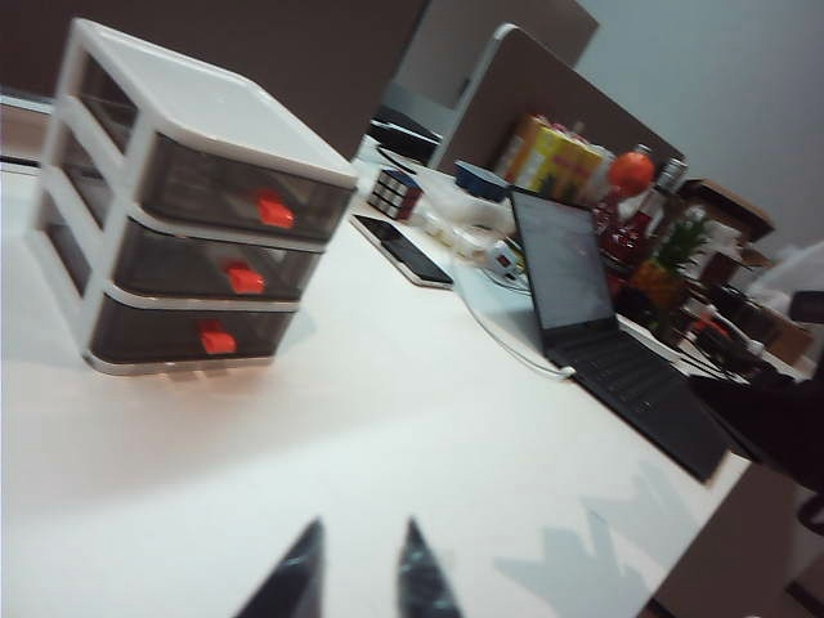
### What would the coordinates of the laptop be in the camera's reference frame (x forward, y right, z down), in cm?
(78.0, 26.2, 7.9)

